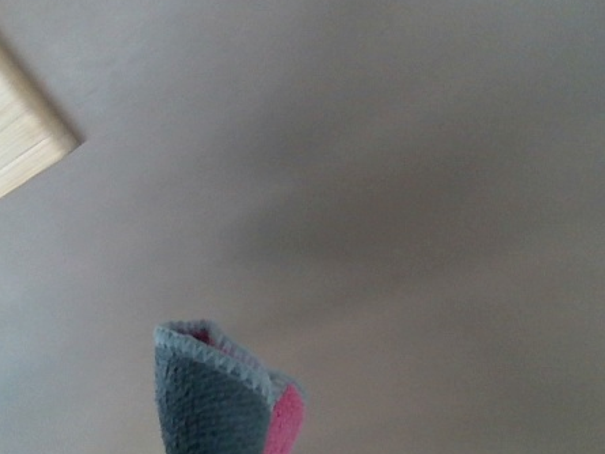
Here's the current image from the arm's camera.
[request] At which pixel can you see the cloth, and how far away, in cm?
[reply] (211, 424), 10.7 cm
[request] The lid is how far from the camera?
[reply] I can't tell, because I don't see any lid.
